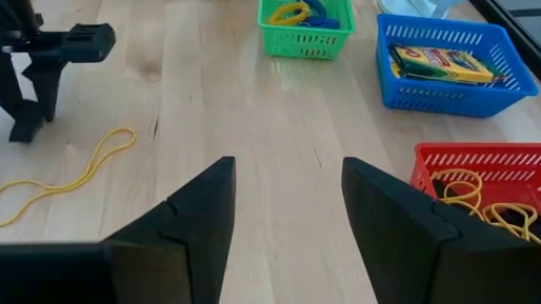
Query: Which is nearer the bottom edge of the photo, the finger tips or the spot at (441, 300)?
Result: the spot at (441, 300)
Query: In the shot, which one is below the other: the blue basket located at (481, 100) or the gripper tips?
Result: the gripper tips
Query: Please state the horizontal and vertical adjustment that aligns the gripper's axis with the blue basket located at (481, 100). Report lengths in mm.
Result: right by 225 millimetres / down by 59 millimetres
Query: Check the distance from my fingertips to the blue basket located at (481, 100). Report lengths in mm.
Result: approximately 342 millimetres
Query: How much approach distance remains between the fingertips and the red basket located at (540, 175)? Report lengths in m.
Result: approximately 0.189 metres
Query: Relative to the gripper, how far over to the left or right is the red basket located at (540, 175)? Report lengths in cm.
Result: right by 25.7 centimetres
